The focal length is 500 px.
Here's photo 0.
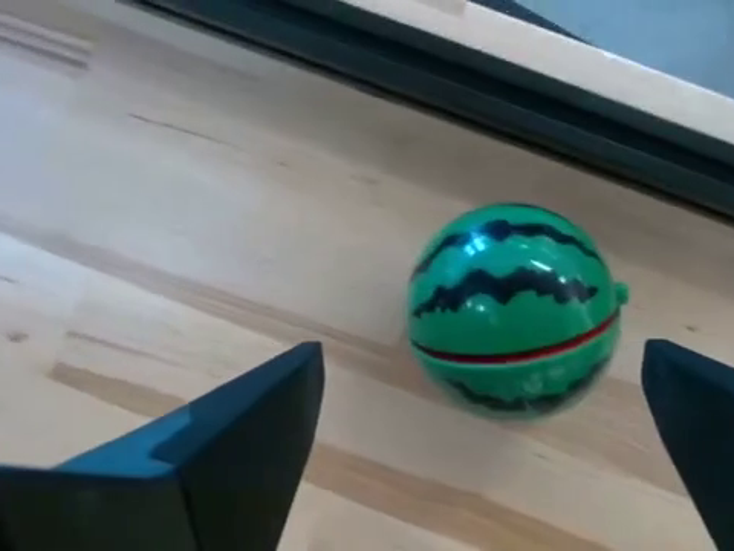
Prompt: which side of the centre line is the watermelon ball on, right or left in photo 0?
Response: right

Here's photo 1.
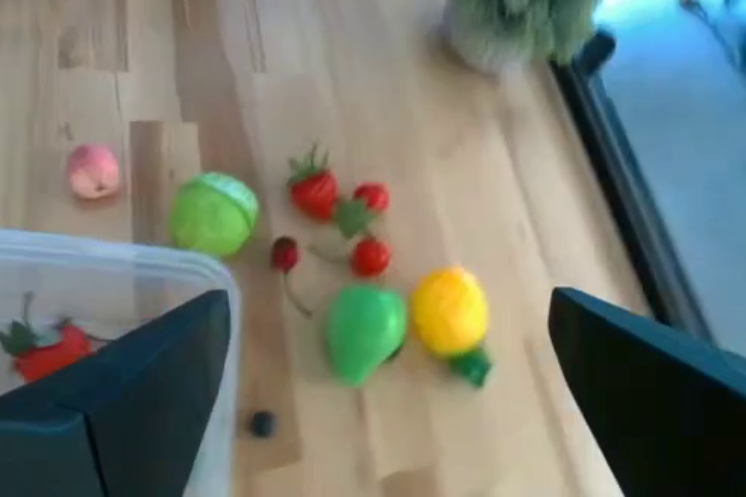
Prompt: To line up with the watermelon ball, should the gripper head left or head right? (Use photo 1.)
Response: left

